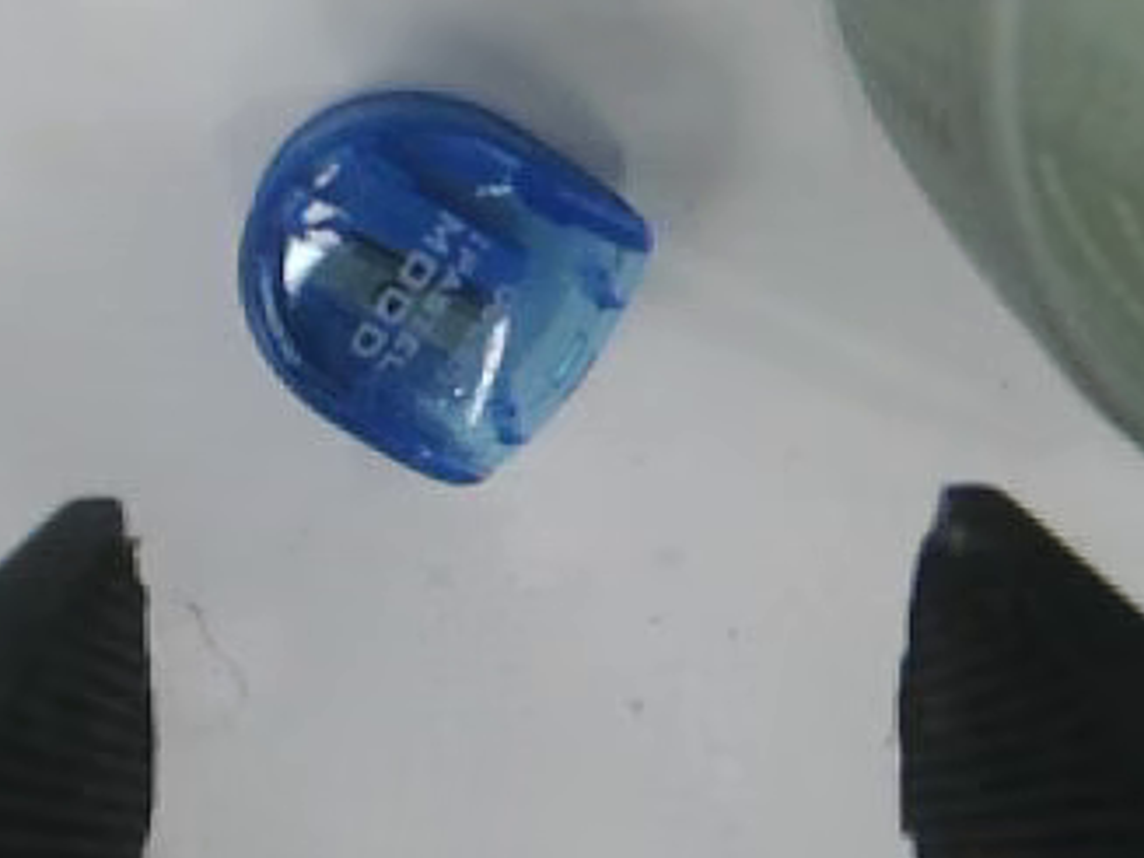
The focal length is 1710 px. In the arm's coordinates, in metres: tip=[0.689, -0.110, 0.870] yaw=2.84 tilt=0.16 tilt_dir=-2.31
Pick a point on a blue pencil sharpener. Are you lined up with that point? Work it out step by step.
Blue pencil sharpener: at (435, 267)
Spot straight below the gripper: (471, 269)
Offset right in the picture ≈ -0.004 m
Offset up in the picture ≈ 0.001 m
Picture right, in the arm's axes = (cos(yaw), sin(yaw)) = (cos(2.84), sin(2.84)) = (-0.955, 0.297)
Picture up, in the arm's axes = (-sin(yaw), cos(yaw)) = (-0.297, -0.955)
Move = offset right * picture right + offset up * picture up = -0.004 * (-0.955, 0.297) + 0.001 * (-0.297, -0.955) = (0.004, -0.002) m
New position = tip + move = (0.689, -0.110) + (0.004, -0.002) = (0.693, -0.112) m
Length of the move = sqrt(0.004^2 + (-0.002)^2) = 0.004 m
Lined up (within 0.02 m)? 0.004 < 0.02, so yes
